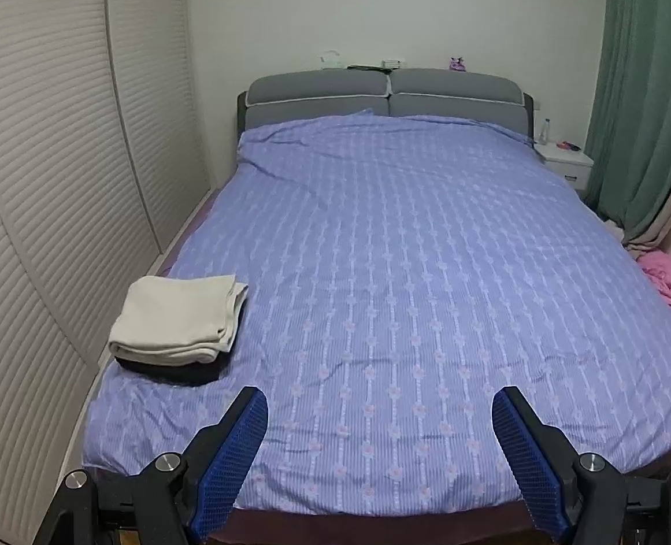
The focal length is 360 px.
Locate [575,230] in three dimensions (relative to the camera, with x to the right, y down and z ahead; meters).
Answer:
(0.914, -0.180, 1.132)

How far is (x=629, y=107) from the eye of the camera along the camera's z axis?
1.51m

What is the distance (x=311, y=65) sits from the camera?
2.15m

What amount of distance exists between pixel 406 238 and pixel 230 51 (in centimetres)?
203.1

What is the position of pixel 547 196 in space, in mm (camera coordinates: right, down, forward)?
(928, -358, 1350)

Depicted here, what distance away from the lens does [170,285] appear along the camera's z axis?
2.830 feet

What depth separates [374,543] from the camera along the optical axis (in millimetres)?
571

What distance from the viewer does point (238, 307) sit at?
33.01 inches

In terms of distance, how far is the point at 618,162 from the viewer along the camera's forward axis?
1.73 metres

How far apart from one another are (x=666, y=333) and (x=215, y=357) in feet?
4.06

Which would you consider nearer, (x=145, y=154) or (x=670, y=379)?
(x=670, y=379)

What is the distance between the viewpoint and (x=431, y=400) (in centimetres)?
66.5

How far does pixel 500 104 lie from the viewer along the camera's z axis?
193.6 centimetres

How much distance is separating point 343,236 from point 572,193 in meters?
1.18

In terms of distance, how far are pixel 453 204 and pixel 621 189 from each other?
155.2 centimetres

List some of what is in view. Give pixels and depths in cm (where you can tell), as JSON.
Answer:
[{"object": "folded cream garment", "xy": [175, 321], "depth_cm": 77.8}, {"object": "green curtain", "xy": [649, 78]}, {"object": "louvred wardrobe", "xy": [37, 194]}, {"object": "folded dark garment", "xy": [167, 373], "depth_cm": 73.1}]

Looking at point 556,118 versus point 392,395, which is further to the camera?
point 556,118

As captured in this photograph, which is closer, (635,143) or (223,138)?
(635,143)
